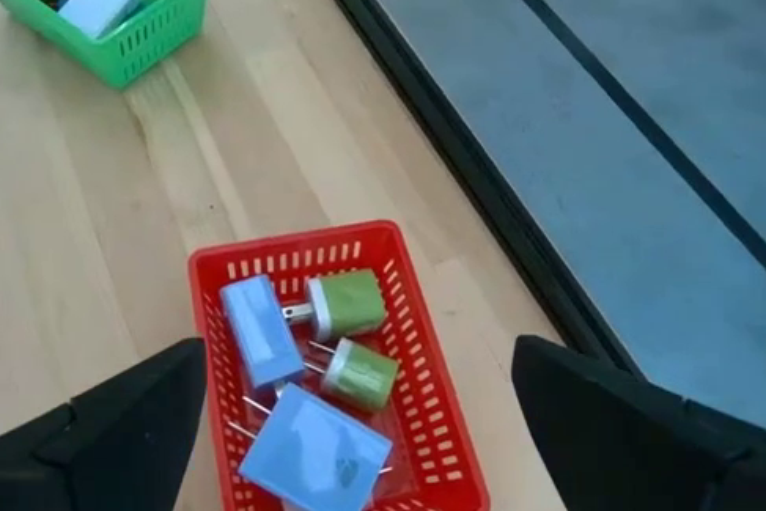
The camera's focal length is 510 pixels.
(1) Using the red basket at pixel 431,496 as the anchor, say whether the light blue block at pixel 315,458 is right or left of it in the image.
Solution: Left
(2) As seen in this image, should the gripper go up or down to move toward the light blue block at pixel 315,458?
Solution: Down
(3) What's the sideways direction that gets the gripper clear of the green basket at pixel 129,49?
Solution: Right
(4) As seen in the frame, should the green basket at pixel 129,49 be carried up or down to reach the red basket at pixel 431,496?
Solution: Down
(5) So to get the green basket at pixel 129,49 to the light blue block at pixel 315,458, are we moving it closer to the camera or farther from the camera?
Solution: Closer
